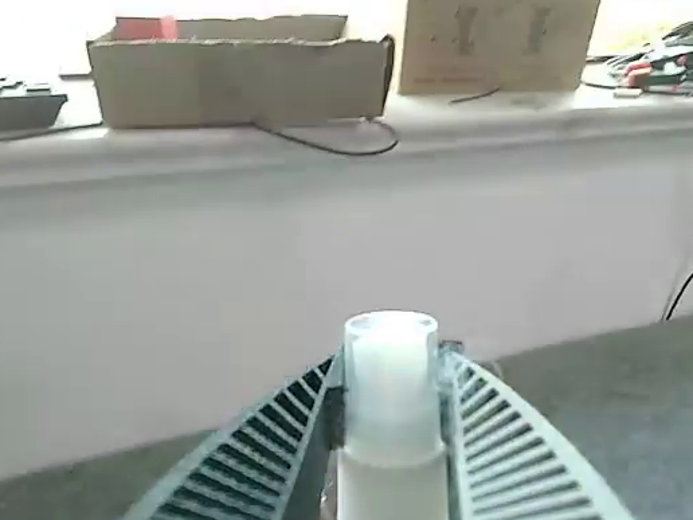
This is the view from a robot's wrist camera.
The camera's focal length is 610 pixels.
Estimate how far the surface at column 89, row 372 lies from the surface at column 129, row 45 in the physical scene. Answer in metres. Around 0.251 m
What is the distance between the camera and the surface at column 86, row 231 in metres? Around 0.449 m
I'd like the distance from the camera to the surface at column 113, row 257. Answer in metres. Around 0.463 m
